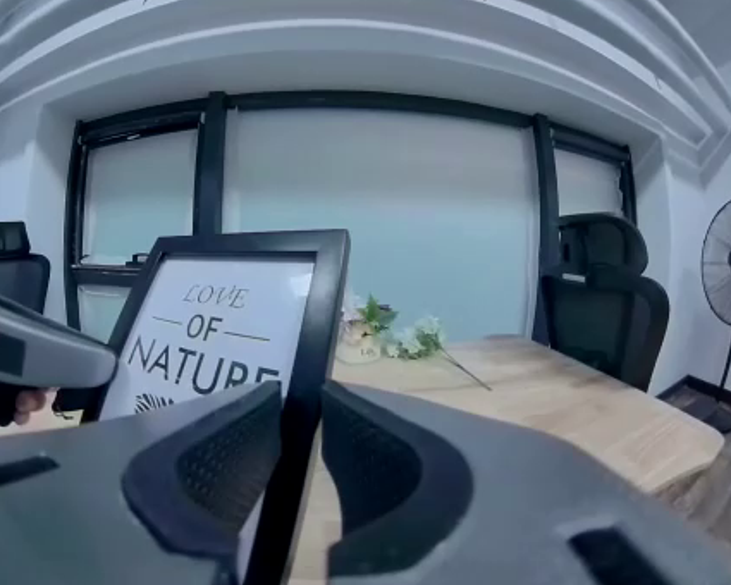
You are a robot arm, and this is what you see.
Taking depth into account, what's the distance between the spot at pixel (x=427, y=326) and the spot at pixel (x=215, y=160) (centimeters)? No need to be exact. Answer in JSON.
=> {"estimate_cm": 107}
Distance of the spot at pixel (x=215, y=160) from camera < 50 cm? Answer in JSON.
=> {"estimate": false}
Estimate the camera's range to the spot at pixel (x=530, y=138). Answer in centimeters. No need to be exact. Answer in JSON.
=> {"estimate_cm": 122}
